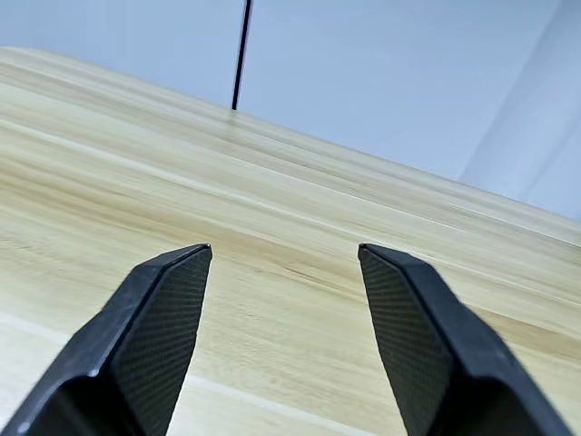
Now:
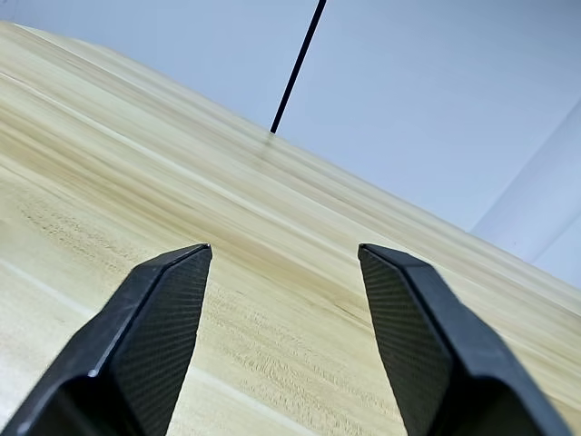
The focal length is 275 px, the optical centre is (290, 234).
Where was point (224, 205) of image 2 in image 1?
[178, 194]
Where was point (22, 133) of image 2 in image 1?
out of view
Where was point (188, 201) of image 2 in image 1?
[137, 194]
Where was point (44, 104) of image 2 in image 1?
out of view
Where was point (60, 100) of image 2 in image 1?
[4, 113]
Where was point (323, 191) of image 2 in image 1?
[295, 166]
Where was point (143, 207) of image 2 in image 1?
[85, 207]
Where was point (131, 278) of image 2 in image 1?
on the gripper
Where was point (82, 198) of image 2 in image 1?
[18, 207]
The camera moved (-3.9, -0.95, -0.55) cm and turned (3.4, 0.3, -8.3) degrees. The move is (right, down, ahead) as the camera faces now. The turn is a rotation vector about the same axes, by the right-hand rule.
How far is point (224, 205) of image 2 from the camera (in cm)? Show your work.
Same point in image 1: (178, 194)
Lens distortion: small
With the camera's turn undone = (178, 194) rotated by (-3.4, -0.3, 8.3) degrees = (183, 195)
Parallax in x = 183 - 224 = -41 px
Pixels from centre = 183 - 290 = -107 px
Depth = (focal length * move right - pixels from centre * move ahead) / parallax = (275 * (-3.9) - (-107) * (-0.55)) / (-41) = (-1072.5 - 58.85) / (-41) = -1131.35 / (-41) = 27.6 cm
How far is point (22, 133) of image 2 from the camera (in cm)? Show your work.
Same point in image 1: out of view, so can't triangulate
Depth by eye ≈ 24.2 cm
